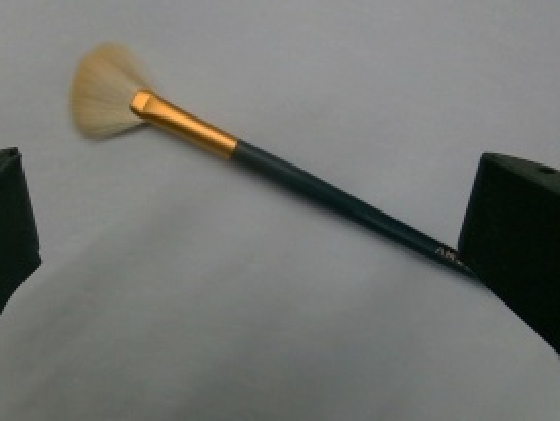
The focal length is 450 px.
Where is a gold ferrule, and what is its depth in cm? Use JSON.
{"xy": [152, 109], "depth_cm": 14.1}
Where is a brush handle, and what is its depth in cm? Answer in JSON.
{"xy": [262, 162], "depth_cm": 14.1}
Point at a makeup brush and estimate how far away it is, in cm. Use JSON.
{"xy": [115, 101], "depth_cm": 14.2}
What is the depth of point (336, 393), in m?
0.136
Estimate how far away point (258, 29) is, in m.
0.154
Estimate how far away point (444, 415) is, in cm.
13.8
